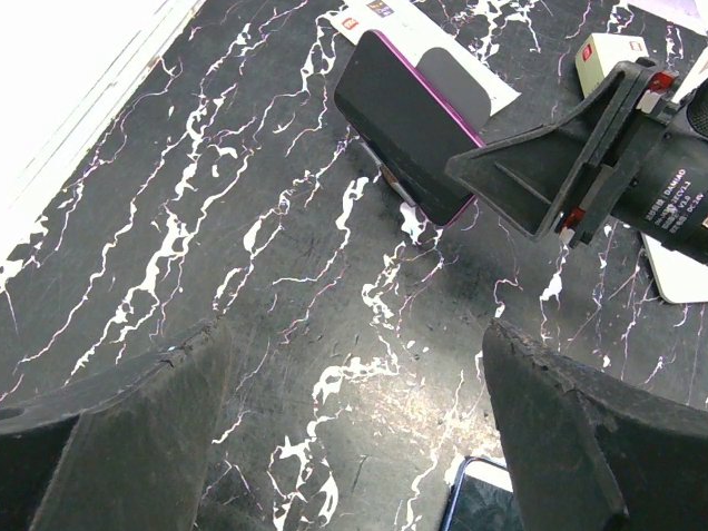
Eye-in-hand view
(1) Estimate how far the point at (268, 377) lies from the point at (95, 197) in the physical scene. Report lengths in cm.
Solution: 19.3
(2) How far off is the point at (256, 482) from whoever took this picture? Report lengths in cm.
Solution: 31.3
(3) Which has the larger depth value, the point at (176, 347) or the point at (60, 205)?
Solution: point at (60, 205)
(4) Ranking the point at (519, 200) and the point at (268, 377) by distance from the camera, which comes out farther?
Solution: point at (268, 377)
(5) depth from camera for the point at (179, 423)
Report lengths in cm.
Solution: 10.9
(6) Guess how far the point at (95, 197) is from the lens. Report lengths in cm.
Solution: 37.1
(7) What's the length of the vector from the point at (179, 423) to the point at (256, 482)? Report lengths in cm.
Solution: 23.1
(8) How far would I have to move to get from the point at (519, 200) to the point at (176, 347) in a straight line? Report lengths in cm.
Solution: 22.9
